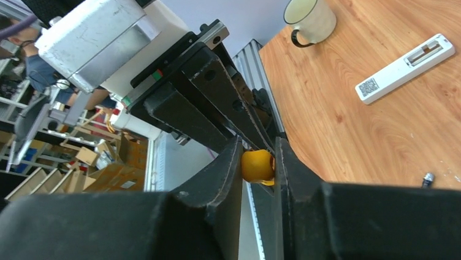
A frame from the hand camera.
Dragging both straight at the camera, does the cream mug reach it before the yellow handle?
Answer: no
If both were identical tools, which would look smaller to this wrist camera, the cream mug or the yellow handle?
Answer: the cream mug
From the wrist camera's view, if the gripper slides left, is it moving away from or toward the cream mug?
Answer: away from
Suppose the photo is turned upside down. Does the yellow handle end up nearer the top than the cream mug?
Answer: yes
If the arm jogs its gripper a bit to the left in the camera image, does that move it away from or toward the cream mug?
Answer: away from
